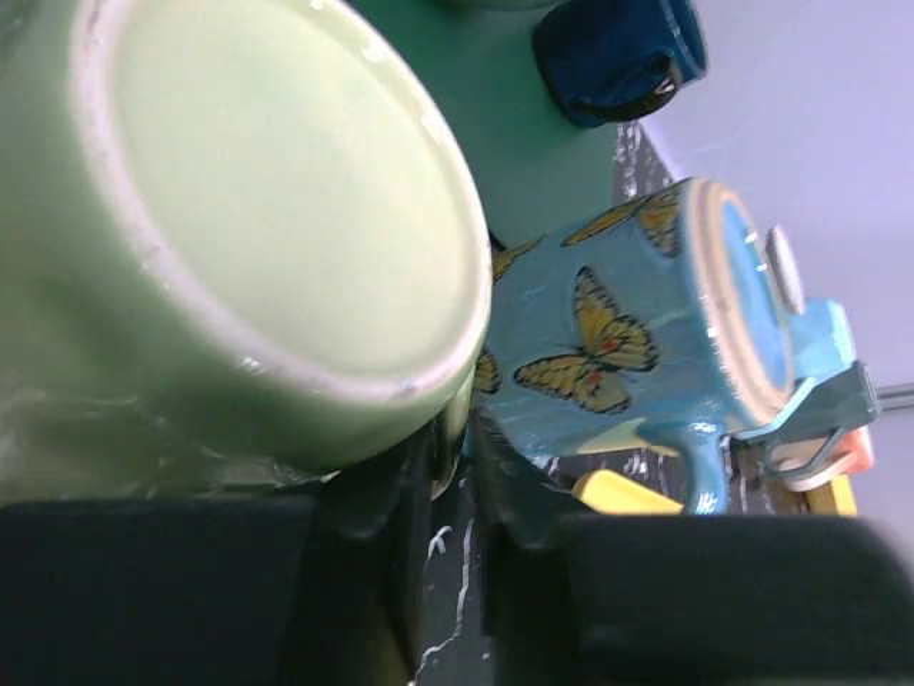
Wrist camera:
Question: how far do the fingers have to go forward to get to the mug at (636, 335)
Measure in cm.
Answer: 2.6 centimetres.

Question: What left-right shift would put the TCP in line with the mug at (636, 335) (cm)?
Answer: Right 5.3 centimetres.

